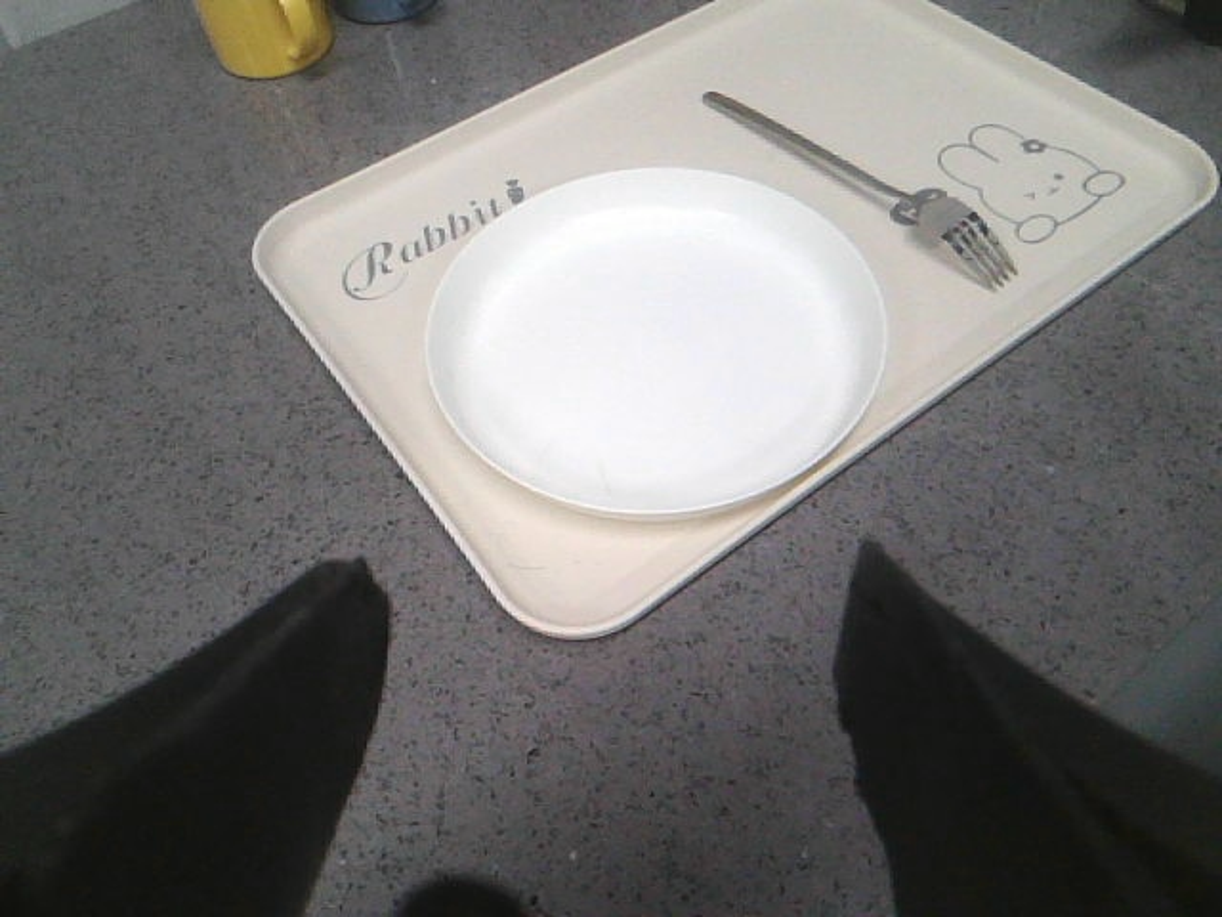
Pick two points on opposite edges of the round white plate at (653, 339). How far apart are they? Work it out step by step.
Physical size ≈ 18.1 cm
Edges: (428, 343), (884, 343)
Size in pixels = 884 − 428 = 456 px
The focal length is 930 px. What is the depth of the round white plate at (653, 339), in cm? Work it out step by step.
Depth = focal length × physical size ÷ size in pixels = 930 × 18.1 ÷ 456 = 36.9 cm
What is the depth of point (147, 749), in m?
0.071
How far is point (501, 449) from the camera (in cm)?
35.8
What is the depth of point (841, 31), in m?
0.518
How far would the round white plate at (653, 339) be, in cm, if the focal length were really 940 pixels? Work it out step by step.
Depth = focal length × physical size ÷ size in pixels = 940 × 18.1 ÷ 456 = 37.3 cm
